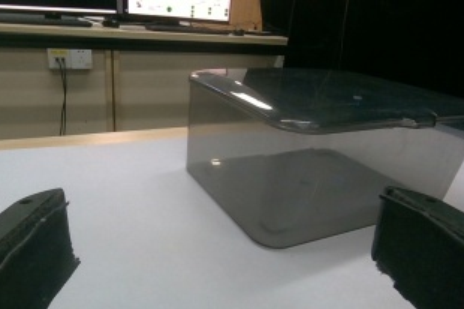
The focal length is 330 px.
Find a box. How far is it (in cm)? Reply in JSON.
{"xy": [321, 158], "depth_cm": 21.6}
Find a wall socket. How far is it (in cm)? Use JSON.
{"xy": [71, 59], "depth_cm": 130.4}
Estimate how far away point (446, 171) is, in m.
0.296
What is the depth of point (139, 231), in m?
0.258
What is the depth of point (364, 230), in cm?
28.0
